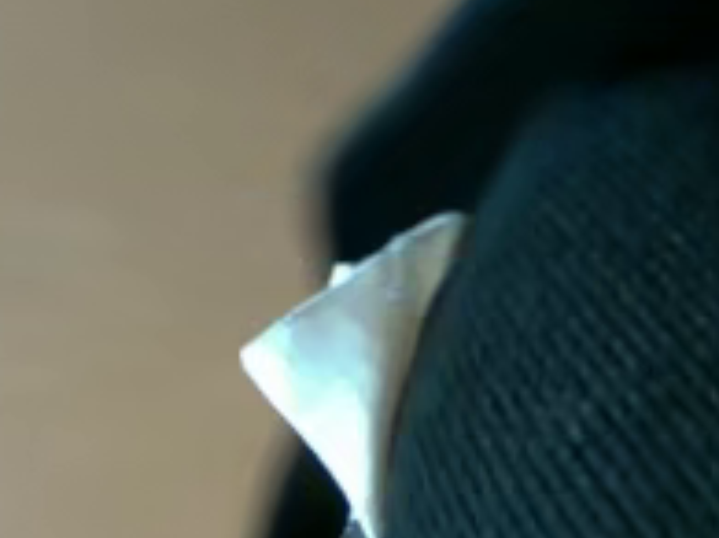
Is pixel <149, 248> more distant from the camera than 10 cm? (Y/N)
Y
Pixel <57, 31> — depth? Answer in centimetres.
22.1 cm
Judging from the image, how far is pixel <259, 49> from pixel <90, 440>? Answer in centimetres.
11.7 cm
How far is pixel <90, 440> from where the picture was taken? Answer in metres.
0.305 m
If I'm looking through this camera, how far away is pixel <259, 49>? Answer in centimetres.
23.8 cm
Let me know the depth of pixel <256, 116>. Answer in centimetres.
25.0 cm
